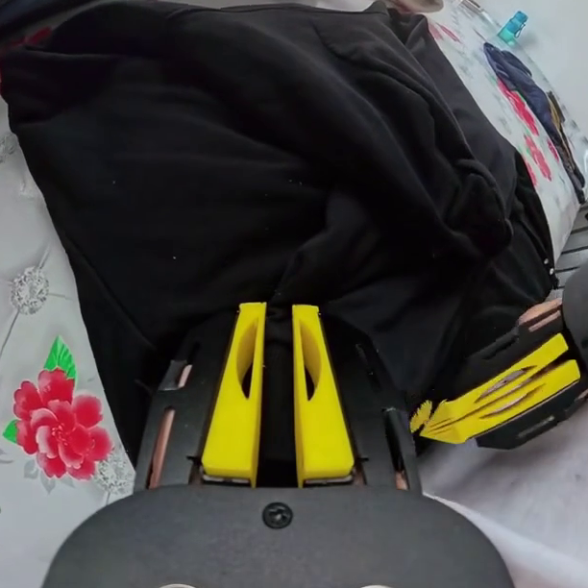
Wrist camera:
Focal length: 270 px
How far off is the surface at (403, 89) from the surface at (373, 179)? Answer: approximately 4 inches
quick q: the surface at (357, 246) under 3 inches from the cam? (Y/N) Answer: N
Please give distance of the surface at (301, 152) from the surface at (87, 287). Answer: approximately 7 inches
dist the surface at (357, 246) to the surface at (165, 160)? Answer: approximately 6 inches
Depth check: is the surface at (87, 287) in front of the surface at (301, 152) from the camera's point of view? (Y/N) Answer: Y
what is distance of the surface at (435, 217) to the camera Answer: approximately 8 inches
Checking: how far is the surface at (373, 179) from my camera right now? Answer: approximately 8 inches
